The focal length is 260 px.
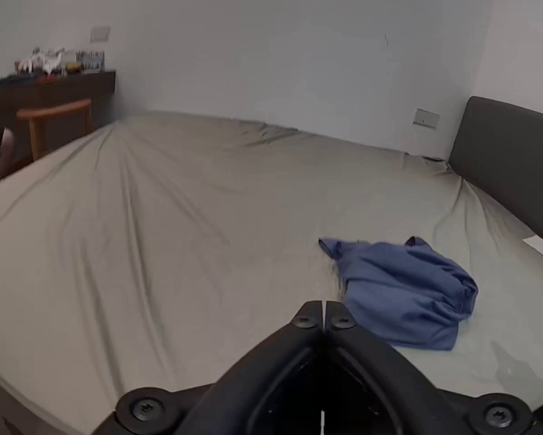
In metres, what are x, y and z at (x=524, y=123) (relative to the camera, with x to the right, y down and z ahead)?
(1.151, -0.416, 0.730)

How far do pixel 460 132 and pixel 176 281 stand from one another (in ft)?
5.57

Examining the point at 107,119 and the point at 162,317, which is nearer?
the point at 162,317

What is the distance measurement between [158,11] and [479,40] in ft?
6.59

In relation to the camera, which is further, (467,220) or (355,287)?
(467,220)

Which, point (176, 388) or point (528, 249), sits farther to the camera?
point (528, 249)

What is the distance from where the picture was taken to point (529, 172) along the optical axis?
0.72 meters

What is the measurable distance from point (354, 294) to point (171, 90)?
59.57 inches

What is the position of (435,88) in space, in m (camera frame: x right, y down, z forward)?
(0.973, -0.781, 1.207)

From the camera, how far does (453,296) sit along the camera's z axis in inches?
13.52

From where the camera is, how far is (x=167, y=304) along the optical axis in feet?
1.22

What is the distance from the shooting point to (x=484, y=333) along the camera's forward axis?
1.117 feet

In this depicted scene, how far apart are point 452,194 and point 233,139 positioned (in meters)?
1.00

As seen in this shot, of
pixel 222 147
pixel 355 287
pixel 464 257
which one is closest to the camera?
pixel 355 287

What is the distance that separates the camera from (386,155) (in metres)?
1.29

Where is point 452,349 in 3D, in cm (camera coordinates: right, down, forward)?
(28.3, 23.3, 32.2)

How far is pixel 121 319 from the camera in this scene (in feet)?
1.07

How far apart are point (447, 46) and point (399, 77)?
1.320 feet

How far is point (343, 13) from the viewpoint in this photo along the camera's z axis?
1.07m

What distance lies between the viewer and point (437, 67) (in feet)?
3.73

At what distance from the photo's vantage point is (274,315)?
38.5 cm

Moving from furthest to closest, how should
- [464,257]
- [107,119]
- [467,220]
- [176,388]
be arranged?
[107,119], [467,220], [464,257], [176,388]

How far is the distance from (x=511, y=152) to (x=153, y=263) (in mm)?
1447
